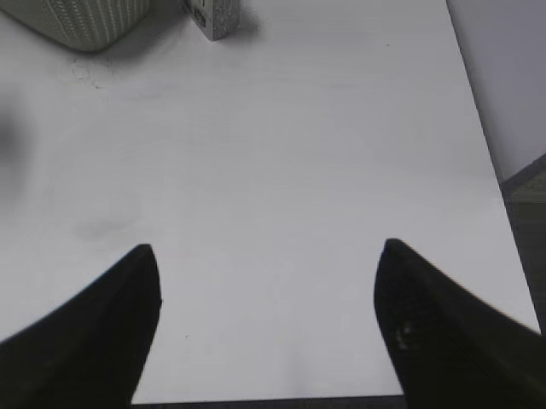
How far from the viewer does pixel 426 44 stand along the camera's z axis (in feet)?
1.62

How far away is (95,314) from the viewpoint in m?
0.08

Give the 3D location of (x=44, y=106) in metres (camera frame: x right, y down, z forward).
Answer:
(-0.223, -0.080, 0.409)

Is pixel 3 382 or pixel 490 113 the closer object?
pixel 3 382

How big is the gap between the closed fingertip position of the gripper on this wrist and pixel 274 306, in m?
0.24

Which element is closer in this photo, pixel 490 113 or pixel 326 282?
pixel 326 282

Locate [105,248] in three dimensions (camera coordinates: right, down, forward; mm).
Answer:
(-145, 51, 359)

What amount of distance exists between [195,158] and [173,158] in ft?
0.07

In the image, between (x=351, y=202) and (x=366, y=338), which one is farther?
(x=351, y=202)

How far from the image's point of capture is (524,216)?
1.13 m

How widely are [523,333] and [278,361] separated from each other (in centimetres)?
28.7

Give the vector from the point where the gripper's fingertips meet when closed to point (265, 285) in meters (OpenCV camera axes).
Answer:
(-0.007, 0.058, 0.239)

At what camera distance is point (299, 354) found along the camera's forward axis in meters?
0.34

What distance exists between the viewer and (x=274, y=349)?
339mm

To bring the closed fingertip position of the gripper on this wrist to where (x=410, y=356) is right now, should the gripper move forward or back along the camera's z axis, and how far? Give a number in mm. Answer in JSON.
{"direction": "back", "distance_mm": 21}

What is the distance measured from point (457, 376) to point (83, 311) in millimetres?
72

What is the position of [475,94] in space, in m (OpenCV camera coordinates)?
(0.230, -0.109, 0.485)

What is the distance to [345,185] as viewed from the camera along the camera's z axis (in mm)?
407

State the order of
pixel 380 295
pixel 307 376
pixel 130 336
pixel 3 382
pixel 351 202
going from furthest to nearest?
1. pixel 351 202
2. pixel 307 376
3. pixel 380 295
4. pixel 130 336
5. pixel 3 382

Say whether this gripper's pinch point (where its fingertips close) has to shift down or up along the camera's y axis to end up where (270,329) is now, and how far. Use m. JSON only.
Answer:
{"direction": "down", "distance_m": 0.090}

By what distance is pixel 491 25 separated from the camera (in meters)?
0.46

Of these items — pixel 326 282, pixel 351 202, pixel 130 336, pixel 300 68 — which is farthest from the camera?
pixel 300 68

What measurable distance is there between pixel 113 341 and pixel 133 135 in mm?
344

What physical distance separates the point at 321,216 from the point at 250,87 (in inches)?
6.25

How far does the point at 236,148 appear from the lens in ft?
1.35

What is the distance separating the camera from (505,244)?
0.40 metres

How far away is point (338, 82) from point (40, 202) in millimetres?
316
